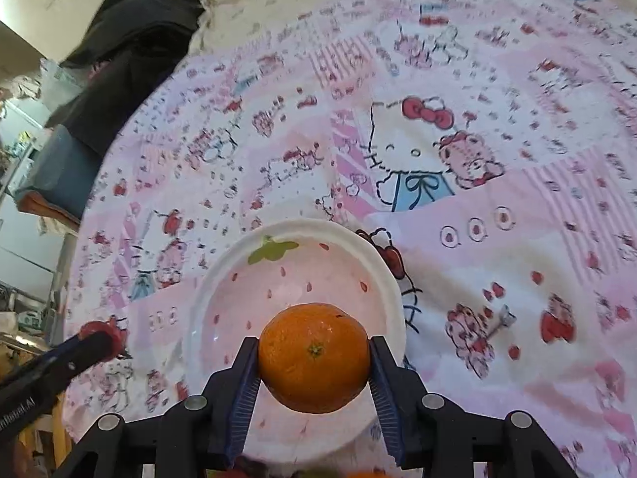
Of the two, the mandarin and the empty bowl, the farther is the empty bowl.
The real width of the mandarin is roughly 40 mm.
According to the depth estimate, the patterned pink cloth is 172 mm from the camera.
